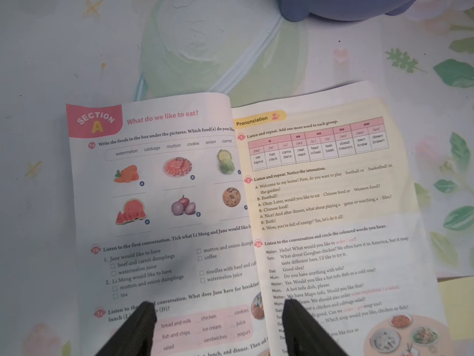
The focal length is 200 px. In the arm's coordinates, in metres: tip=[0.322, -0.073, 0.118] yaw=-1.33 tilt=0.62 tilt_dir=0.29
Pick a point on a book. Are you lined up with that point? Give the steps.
Book: at (326, 200)
Where the gripper would land, going straight down: (224, 260)
Gap right in the picture ≈ 0.100 m
Gap up in the picture ≈ 0.053 m
Picture right, in the arm's axes = (cos(yaw), sin(yaw)) = (cos(-1.33), sin(-1.33)) = (0.238, -0.971)
Picture up, in the arm's axes = (-sin(yaw), cos(yaw)) = (0.971, 0.238)
Move = gap right × picture right + gap up × picture up = 0.100 × (0.238, -0.971) + 0.053 × (0.971, 0.238) = (0.075, -0.084) m
New position = tip + move = (0.322, -0.073) + (0.075, -0.084) = (0.397, -0.157) m
Distance to move = √(0.075² + (-0.084)²) = 0.113 m
Lined up (within 0.02 m)? 0.113 ≥ 0.02, so no
